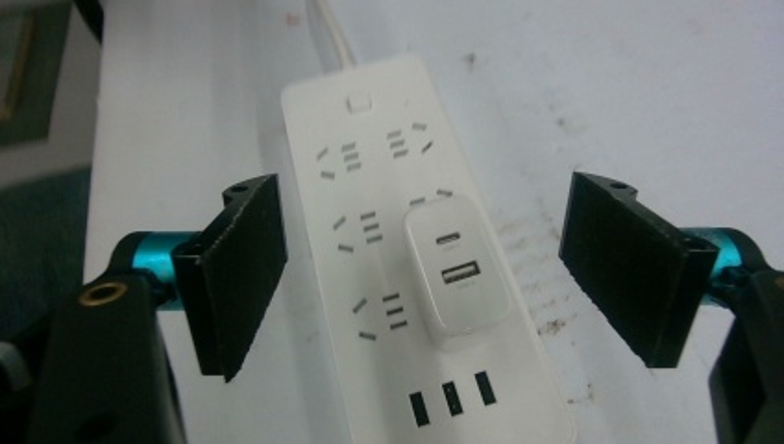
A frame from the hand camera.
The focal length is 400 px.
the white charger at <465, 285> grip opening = 3.7 cm
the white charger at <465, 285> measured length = 6.5 cm
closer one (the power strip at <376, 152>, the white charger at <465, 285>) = the white charger
